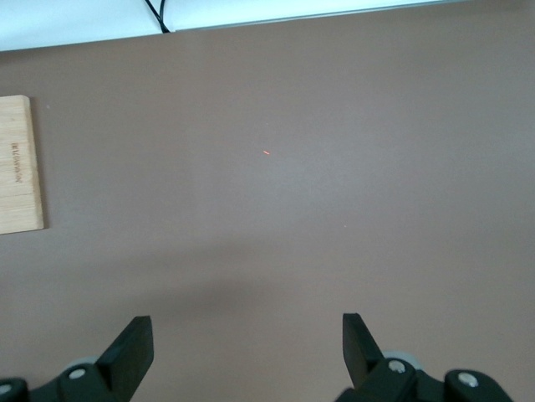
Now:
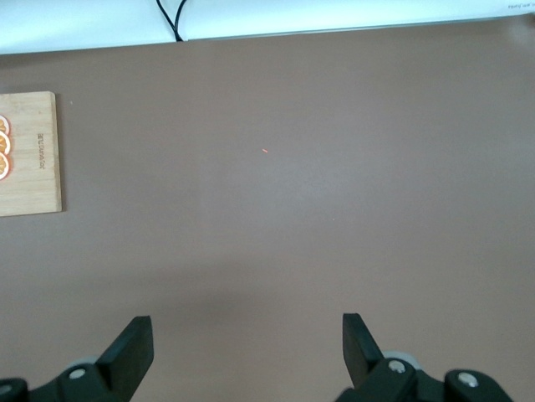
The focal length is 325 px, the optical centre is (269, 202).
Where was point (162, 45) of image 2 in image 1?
[147, 38]
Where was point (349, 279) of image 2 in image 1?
[364, 291]
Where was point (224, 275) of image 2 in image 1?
[226, 292]
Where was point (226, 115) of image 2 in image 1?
[222, 114]
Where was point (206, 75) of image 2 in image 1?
[197, 70]
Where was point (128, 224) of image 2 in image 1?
[118, 240]
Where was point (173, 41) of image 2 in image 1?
[159, 33]
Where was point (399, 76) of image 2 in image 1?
[414, 63]
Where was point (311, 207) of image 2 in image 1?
[320, 213]
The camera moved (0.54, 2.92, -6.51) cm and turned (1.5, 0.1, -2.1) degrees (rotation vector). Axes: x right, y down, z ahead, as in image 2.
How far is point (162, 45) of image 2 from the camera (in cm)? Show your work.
In image 1: (147, 38)
Lens distortion: small
Corrected for the turn = (147, 38) rotated by (-1.5, -0.1, 2.1) degrees = (154, 44)
Shift in x = 154 - 162 = -8 px, too small to triangulate
Depth ≈ 65.5 cm
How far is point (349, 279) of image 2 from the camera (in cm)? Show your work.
In image 1: (364, 291)
Lens distortion: small
Corrected for the turn = (364, 291) rotated by (-1.5, -0.1, 2.1) degrees = (361, 304)
Shift in y = 304 - 279 = 25 px
Pixels from centre = 304 - 202 = 102 px
Depth = (focal length * move down - pixels from centre * move ahead) / shift = (325 * 2.92 - 102 * (-6.51)) / 25 = (949 - (-664.02)) / 25 = 1613.02 / 25 = 64.5 cm
